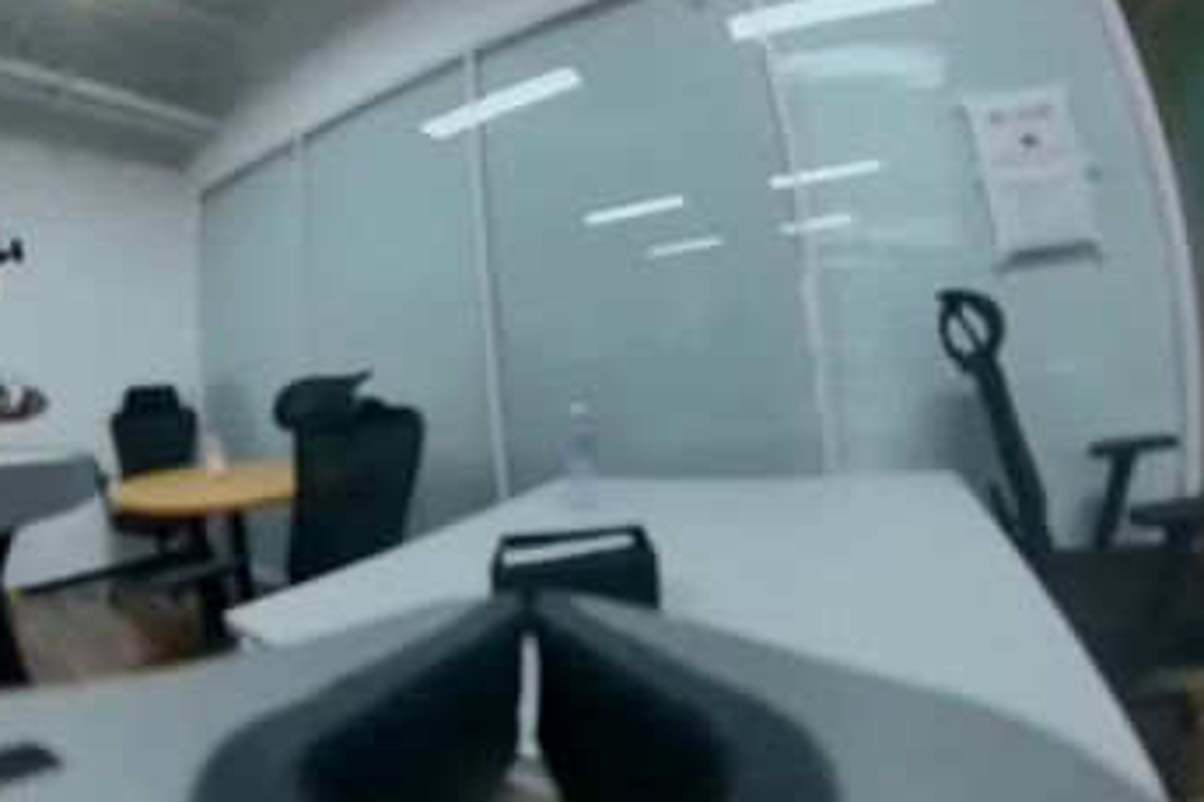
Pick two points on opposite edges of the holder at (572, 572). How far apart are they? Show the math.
Physical size ≈ 19.8 cm
Edges: (495, 553), (656, 566)
Size in pixels = √((656 - 495)² + (566 - 553)²) = 162 px
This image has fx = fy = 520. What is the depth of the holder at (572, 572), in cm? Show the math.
Distance from the camera = focal length · physical size / size in pixels = 520 · 19.8 / 162 = 63.6 cm
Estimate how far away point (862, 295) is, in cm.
131.1
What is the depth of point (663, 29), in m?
1.59
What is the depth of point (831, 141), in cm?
134.3
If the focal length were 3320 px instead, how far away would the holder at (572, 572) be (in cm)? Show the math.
Distance from the camera = focal length · physical size / size in pixels = 3320 · 19.8 / 162 = 405.8 cm
